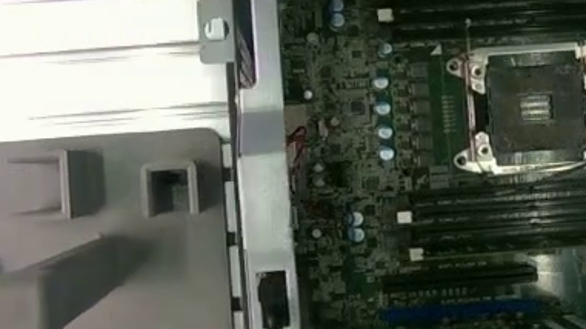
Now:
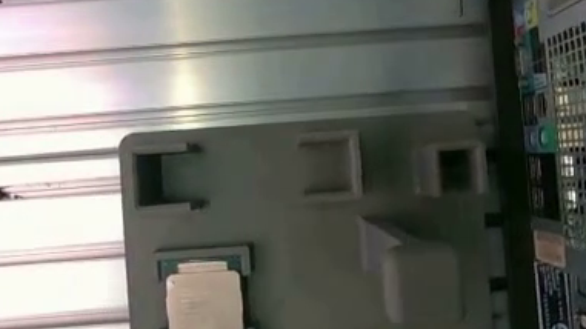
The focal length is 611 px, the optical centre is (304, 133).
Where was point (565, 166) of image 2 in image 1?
hidden
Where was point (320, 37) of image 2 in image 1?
[66, 54]
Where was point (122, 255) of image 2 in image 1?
out of view
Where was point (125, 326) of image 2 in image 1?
out of view
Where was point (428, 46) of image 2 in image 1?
[173, 63]
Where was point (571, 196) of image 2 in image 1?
hidden
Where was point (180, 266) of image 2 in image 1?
out of view
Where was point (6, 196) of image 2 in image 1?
out of view
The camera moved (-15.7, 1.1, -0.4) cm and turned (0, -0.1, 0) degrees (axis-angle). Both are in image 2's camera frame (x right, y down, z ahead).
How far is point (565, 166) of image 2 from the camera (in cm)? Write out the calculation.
In image 1: hidden, so can't triangulate
Depth: about 31.1 cm
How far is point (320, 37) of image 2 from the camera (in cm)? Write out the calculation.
In image 1: (66, 54)
Lens distortion: small
With the camera's turn undone = (66, 54) rotated by (0, 0.1, 0) degrees = (67, 54)
Parallax in x = 67 - 320 = -253 px
Pixels from centre = 67 - 304 = -237 px
Depth = (focal length * move right - pixels from centre * move ahead) / parallax = (611 * (-15.7) - (-237) * (-0.4)) / (-253) = (-9592.7 - 94.8) / (-253) = -9687.5 / (-253) = 38.3 cm
